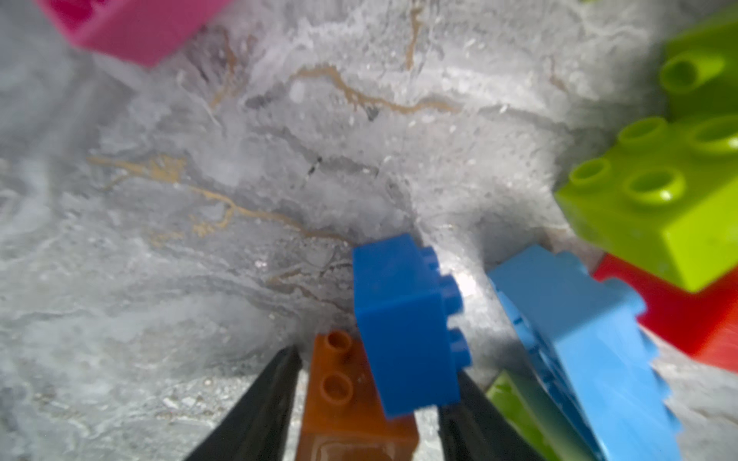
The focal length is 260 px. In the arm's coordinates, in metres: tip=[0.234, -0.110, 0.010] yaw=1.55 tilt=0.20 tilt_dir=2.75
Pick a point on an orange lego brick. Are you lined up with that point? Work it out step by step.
Orange lego brick: at (347, 431)
Where the gripper would land: (363, 363)
Offset right in the picture ≈ -0.006 m
Offset up in the picture ≈ 0.008 m, ignoring height (the point only appears below the landing spot because of the viewpoint)
Picture right, in the arm's axes = (cos(yaw), sin(yaw)) = (cos(1.55), sin(1.55)) = (0.021, 1.000)
Picture up, in the arm's axes = (-sin(yaw), cos(yaw)) = (-1.000, 0.021)
Move = offset right × picture right + offset up × picture up = -0.006 × (0.021, 1.000) + 0.008 × (-1.000, 0.021) = (-0.008, -0.006) m
Target = tip + move = (0.234, -0.110) + (-0.008, -0.006) = (0.226, -0.116) m
Distance to move = √((-0.008)² + (-0.006)²) = 0.010 m
Lined up (within 0.02 m)? 0.010 < 0.02, so yes
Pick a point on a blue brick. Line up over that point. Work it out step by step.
Blue brick: at (406, 298)
Where the gripper would land: (363, 363)
Offset right in the picture ≈ 0.007 m
Offset up in the picture ≈ 0.044 m
Picture right, in the arm's axes = (cos(yaw), sin(yaw)) = (cos(1.55), sin(1.55)) = (0.021, 1.000)
Picture up, in the arm's axes = (-sin(yaw), cos(yaw)) = (-1.000, 0.021)
Move = offset right × picture right + offset up × picture up = 0.007 × (0.021, 1.000) + 0.044 × (-1.000, 0.021) = (-0.044, 0.008) m
Target = tip + move = (0.234, -0.110) + (-0.044, 0.008) = (0.190, -0.102) m
Distance to move = √((-0.044)² + 0.008²) = 0.045 m
Lined up before the move (within 0.02 m)? 0.045 ≥ 0.02, so no
